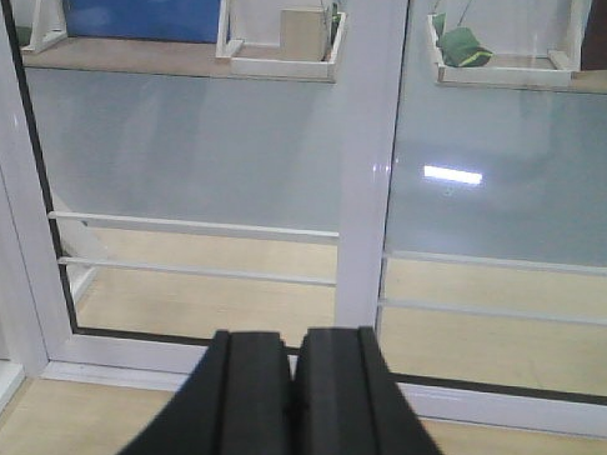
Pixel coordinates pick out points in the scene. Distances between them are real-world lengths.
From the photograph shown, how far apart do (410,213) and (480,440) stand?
0.570 metres

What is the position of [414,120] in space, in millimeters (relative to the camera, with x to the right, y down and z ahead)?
(178, -172, 992)

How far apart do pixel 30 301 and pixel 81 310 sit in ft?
0.353

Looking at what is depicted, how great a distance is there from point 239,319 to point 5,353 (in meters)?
0.526

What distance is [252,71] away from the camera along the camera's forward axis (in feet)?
3.274

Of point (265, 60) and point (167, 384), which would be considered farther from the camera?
point (167, 384)

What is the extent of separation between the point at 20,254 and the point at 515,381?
105.1 cm

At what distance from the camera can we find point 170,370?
1.412m

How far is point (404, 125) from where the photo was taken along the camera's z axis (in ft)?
3.271

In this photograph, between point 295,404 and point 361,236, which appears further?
point 361,236

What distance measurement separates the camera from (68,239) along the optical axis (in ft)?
4.087

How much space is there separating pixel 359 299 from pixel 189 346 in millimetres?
425

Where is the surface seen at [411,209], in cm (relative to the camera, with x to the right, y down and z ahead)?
(18.9, -3.1, 107.6)

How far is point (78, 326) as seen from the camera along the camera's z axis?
137.7 centimetres

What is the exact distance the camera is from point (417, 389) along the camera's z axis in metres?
1.334

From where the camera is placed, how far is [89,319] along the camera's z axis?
1.371 meters

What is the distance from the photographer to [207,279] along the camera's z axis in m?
1.266

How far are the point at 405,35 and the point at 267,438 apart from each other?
3.001ft

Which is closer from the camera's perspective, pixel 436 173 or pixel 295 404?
pixel 295 404

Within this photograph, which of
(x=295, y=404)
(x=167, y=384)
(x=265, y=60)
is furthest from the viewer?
(x=167, y=384)

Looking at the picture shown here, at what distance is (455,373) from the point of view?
52.08 inches

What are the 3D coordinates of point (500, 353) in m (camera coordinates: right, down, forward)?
(0.402, 0.257, 1.276)

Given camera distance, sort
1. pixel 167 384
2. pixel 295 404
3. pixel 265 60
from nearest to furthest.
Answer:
pixel 295 404, pixel 265 60, pixel 167 384
